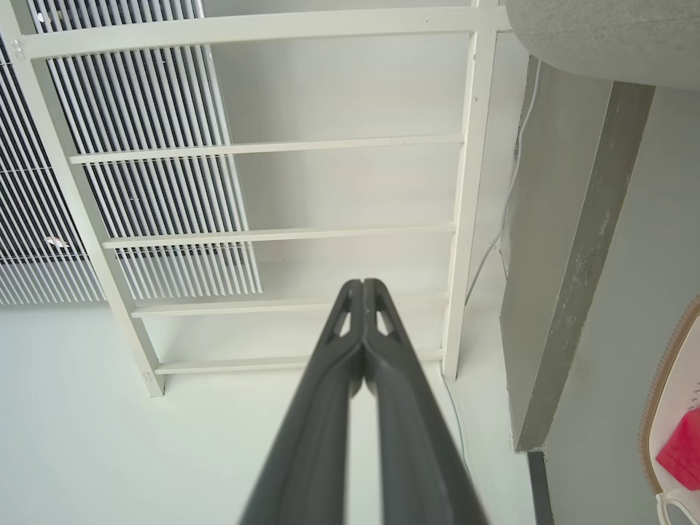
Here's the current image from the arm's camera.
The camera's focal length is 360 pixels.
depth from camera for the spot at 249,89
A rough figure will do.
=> about 89 centimetres
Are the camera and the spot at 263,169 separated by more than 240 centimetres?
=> no
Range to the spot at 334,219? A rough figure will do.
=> about 106 centimetres
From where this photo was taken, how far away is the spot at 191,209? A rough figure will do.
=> about 84 centimetres
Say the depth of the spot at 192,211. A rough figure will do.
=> about 84 centimetres
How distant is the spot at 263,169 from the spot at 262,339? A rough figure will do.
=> about 50 centimetres
